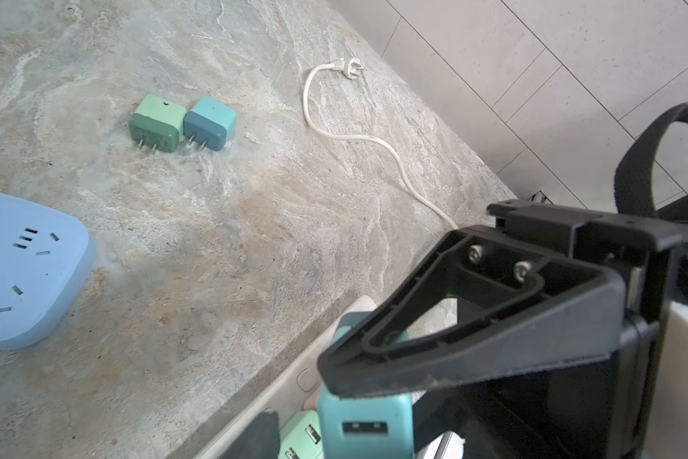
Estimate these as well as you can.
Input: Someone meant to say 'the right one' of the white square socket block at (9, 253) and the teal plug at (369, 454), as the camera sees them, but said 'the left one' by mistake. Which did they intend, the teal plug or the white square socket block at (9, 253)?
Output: The teal plug.
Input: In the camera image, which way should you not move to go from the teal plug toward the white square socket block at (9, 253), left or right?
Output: Right.
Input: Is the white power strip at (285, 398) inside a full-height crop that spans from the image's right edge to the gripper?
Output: No.
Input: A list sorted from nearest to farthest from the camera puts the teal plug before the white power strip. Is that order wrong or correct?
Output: Correct.
